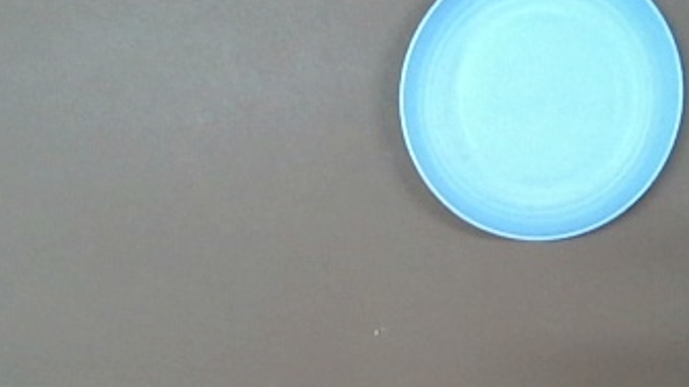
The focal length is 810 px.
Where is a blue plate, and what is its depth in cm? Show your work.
Location: (543, 71)
Opposite edges: (400, 95), (681, 95)
Size in pixels = 681 - 400 = 281 px
Actual size ≈ 19.8 cm
Depth = focal length · actual size / size in pixels = 810 · 19.8 / 281 = 57.1 cm
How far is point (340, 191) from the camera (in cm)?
61.3
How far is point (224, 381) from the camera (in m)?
0.653
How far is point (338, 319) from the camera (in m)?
0.636
